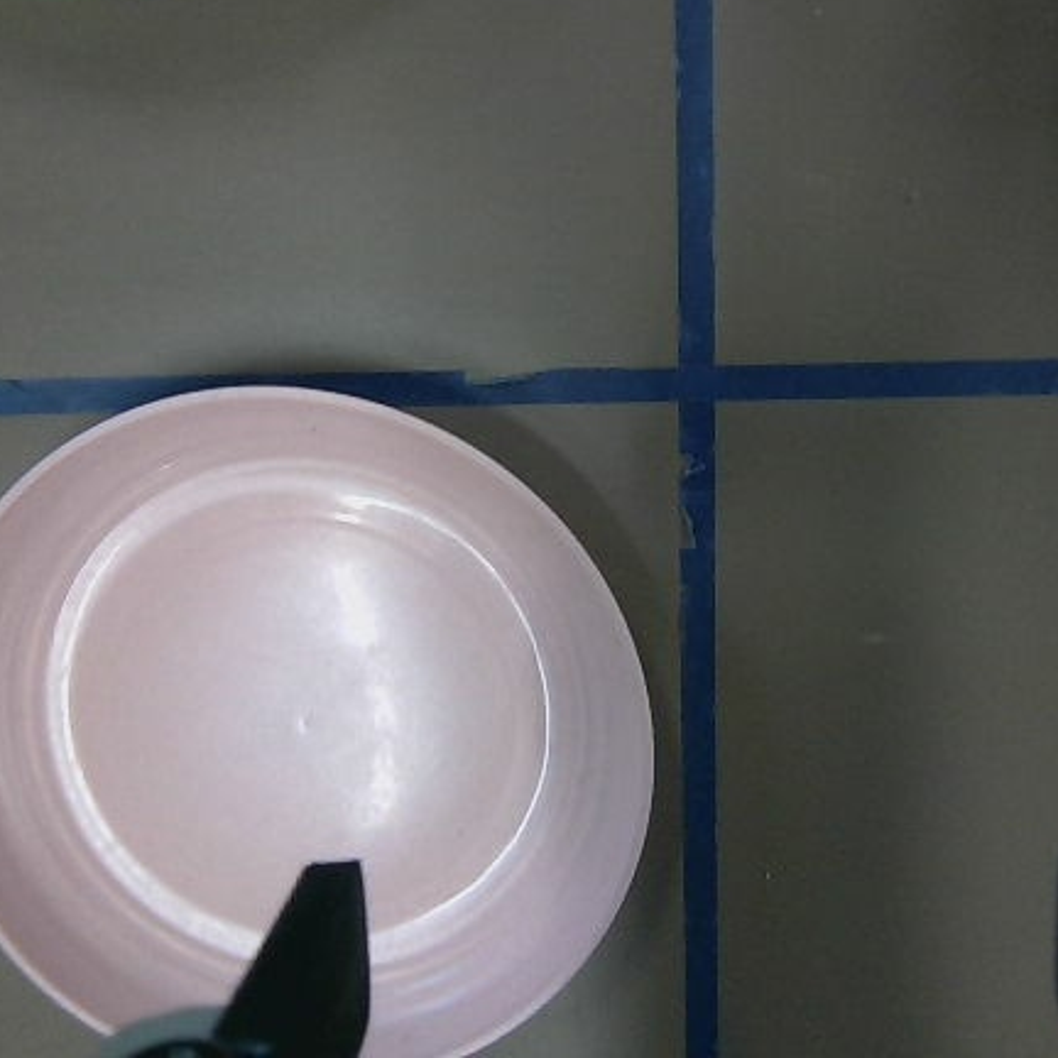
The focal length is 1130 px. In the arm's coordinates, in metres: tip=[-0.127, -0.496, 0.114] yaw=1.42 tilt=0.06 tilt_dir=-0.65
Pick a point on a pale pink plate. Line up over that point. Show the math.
Pale pink plate: at (263, 630)
Spot straight below the gripper: (678, 620)
Error right in the image: about -0.106 m
Error up in the image: about -0.001 m
Image right, in the arm's axes = (cos(yaw), sin(yaw)) = (cos(1.42), sin(1.42)) = (0.150, 0.989)
Image up, in the arm's axes = (-sin(yaw), cos(yaw)) = (-0.989, 0.150)
Move = error right * image right + error up * image up = -0.106 * (0.150, 0.989) + (-0.001) * (-0.989, 0.150) = (-0.015, -0.105) m
Target = tip + move = (-0.127, -0.496) + (-0.015, -0.105) = (-0.142, -0.601) m
Distance to move = sqrt((-0.015)^2 + (-0.105)^2) = 0.106 m
Already lined up (within 0.02 m)? 0.106 >= 0.02, so no
